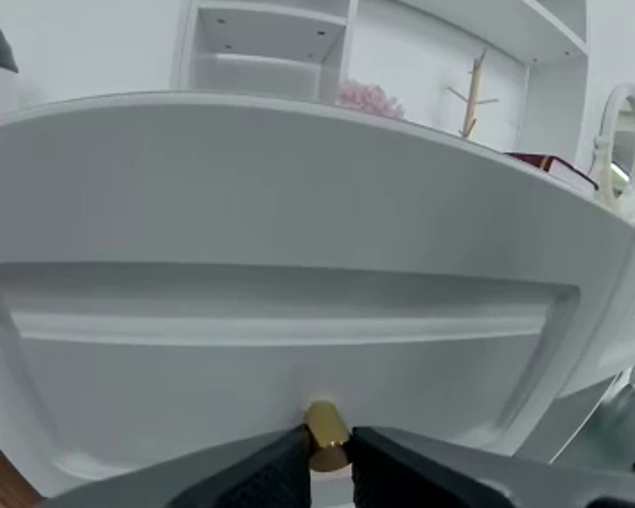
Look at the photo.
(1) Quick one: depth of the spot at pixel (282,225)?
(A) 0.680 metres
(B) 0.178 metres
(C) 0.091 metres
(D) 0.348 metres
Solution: C
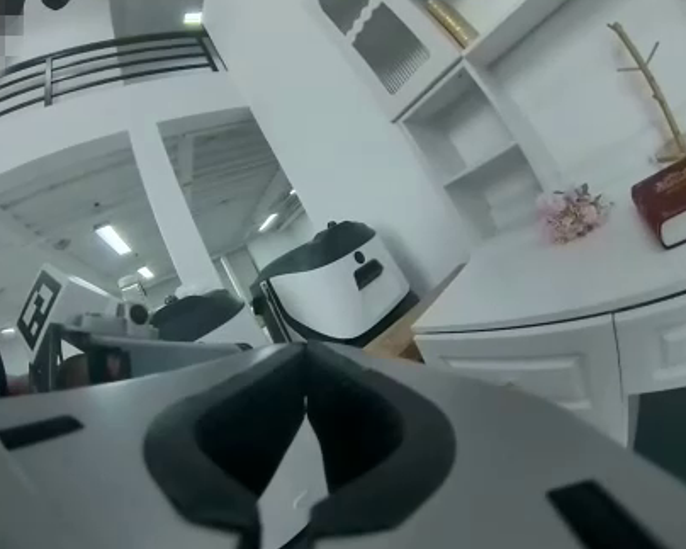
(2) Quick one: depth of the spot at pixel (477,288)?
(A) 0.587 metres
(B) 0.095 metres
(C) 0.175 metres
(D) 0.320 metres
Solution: A
